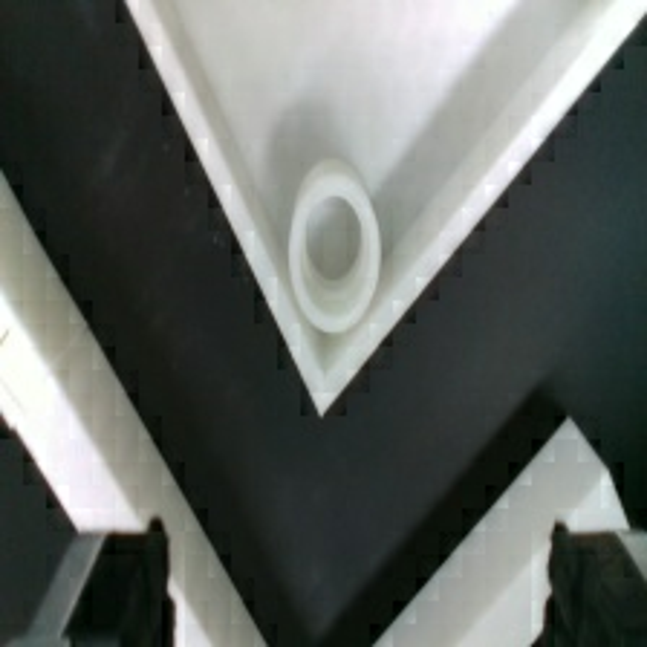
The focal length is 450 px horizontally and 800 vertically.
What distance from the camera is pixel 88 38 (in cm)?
17.4

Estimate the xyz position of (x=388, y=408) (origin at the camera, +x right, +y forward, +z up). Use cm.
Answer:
(2.7, 20.4, -2.3)

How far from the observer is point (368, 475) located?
209 mm

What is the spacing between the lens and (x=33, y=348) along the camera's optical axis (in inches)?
6.59

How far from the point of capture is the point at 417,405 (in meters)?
0.204

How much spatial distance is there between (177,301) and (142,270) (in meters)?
0.016

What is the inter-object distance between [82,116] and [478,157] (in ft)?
0.505

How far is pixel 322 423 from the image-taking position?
0.669 feet

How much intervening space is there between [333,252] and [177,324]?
69 millimetres

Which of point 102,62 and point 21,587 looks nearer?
point 102,62

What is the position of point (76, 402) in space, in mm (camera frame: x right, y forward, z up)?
(-95, 173, -18)

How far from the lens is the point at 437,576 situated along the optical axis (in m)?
0.210

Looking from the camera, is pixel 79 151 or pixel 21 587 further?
pixel 21 587

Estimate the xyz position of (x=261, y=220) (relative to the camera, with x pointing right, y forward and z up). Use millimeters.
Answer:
(-25, 171, 21)

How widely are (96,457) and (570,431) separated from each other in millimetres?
197

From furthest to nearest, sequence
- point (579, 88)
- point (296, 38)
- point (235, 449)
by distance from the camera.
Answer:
point (235, 449), point (296, 38), point (579, 88)

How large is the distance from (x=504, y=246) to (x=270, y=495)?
0.393 ft

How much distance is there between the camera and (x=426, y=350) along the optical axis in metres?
0.200

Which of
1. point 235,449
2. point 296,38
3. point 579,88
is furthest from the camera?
point 235,449

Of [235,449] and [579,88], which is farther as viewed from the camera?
[235,449]

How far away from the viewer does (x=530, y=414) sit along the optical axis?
206 mm

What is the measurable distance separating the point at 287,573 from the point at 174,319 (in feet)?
0.278

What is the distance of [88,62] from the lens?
6.93 inches
